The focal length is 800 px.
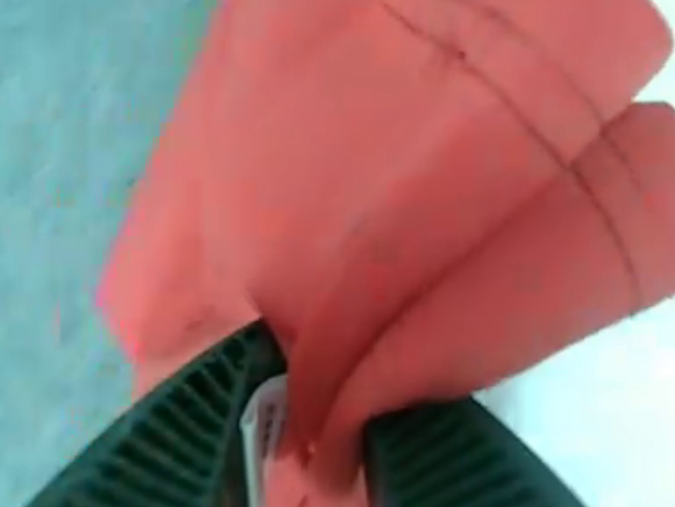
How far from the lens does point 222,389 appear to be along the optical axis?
11.3 cm

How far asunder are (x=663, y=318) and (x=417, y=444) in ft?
0.392

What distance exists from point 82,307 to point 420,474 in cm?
18.9

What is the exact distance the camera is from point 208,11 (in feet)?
0.775

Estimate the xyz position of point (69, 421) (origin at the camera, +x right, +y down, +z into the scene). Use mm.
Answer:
(-89, 55, 272)

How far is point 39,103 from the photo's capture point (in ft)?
0.844

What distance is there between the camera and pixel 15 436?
0.280 meters

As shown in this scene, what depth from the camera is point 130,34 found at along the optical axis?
0.244 m

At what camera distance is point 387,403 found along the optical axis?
0.115 meters

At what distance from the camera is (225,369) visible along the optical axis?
0.117 m

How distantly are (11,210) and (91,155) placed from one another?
0.036m

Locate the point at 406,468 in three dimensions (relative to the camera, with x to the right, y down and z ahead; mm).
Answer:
(9, 27, 103)

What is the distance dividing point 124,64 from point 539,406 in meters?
0.158

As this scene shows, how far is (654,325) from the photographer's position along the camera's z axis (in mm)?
203

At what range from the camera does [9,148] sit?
0.263m

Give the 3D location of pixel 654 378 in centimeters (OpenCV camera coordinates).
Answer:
(8.1, 3.2, 20.5)

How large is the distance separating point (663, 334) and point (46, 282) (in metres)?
0.189
